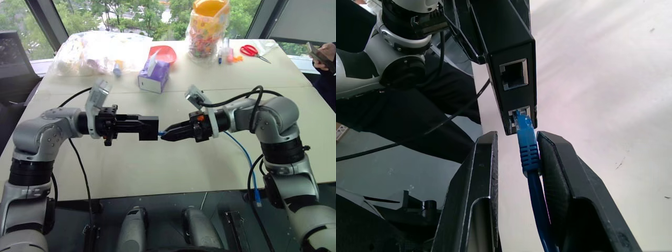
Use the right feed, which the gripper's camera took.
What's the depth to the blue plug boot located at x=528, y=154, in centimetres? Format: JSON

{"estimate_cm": 8.9}

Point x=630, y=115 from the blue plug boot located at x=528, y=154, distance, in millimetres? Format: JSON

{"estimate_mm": 156}

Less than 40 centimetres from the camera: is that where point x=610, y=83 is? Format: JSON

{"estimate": true}

